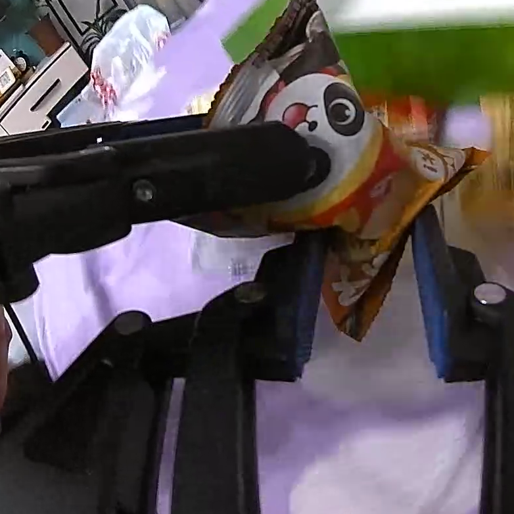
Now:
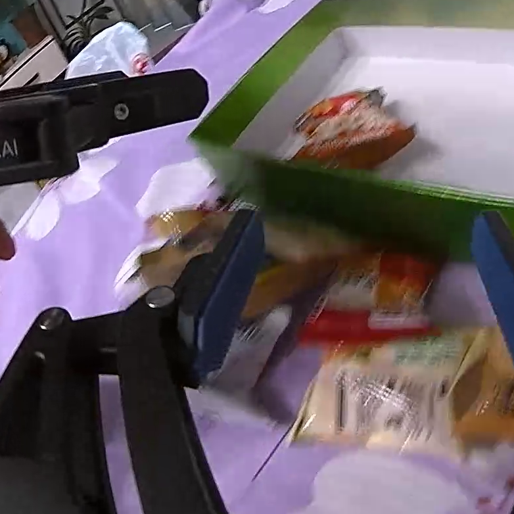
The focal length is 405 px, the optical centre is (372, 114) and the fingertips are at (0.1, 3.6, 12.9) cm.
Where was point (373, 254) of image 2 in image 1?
[383, 100]
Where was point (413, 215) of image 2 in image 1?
[416, 58]
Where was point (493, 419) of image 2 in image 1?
[499, 200]
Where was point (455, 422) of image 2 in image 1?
[465, 213]
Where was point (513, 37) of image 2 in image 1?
out of view
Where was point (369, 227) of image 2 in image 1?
[380, 81]
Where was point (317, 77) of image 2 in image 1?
[328, 4]
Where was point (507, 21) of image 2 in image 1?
out of view
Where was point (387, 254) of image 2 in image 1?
[392, 100]
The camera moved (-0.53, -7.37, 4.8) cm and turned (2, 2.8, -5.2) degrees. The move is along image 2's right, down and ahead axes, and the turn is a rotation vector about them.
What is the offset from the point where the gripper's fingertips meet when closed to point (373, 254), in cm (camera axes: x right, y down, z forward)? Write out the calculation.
In image 1: (383, 100)
Lens distortion: small
Without the rotation = (383, 100) rotated by (-2, -2.8, 5.2) degrees = (364, 114)
Parallax in y = 114 - 254 = -140 px
Pixels from centre = 114 - 114 = 0 px
Depth = (focal length * move down - pixels from centre * move ahead) / parallax = (405 * (-7.37) - 0 * 4.8) / (-140) = (-2984.85 - 0) / (-140) = -2984.85 / (-140) = 21.3 cm
Right of the camera ~ 0.0 cm
Down from the camera ~ 7.7 cm
From the fingertips = (right, down, depth) - fingertips = (0.0, 7.7, 21.3) - (0.1, 3.6, 12.9) = (-0.1, 4.1, 8.4) cm
Is that point where the fingertips would close? no
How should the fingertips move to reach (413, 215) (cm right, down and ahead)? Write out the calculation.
In image 1: (416, 58)
Lens distortion: small
Without the rotation = (416, 58) rotated by (-2, -2.8, 5.2) degrees = (400, 76)
Parallax in y = 76 - 215 = -139 px
Pixels from centre = 76 - 114 = -38 px
Depth = (focal length * move down - pixels from centre * move ahead) / parallax = (405 * (-7.37) - (-38) * 4.8) / (-139) = (-2984.85 - (-182.4)) / (-139) = -2802.45 / (-139) = 20.2 cm
Right of the camera = (x - centre x) * depth / focal length = (413 - 372) * 20.2 / 405 = 2.0 cm
Down from the camera = (y - centre y) * depth / focal length = (215 - 114) * 20.2 / 405 = 5.0 cm
From the fingertips = (right, down, depth) - fingertips = (2.0, 5.0, 20.2) - (0.1, 3.6, 12.9) = (1.9, 1.4, 7.3) cm
Is that point where the fingertips would close? no
